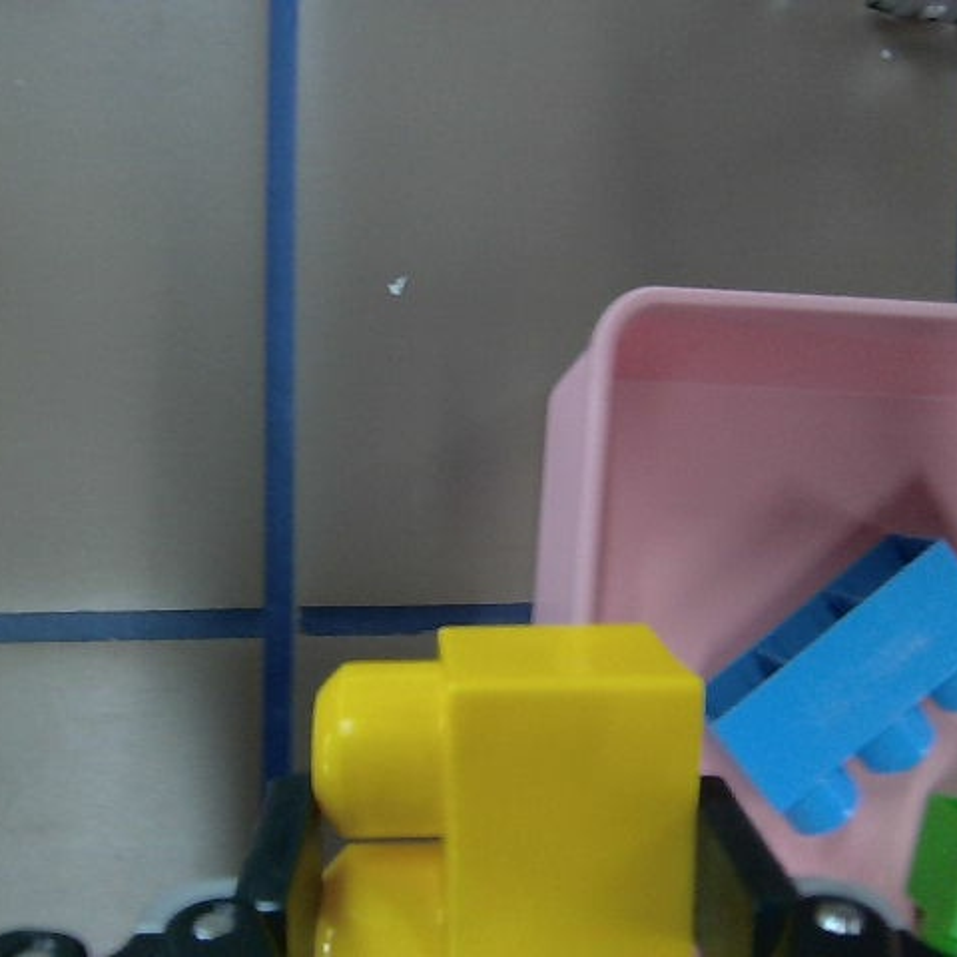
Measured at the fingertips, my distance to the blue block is 17.4cm.
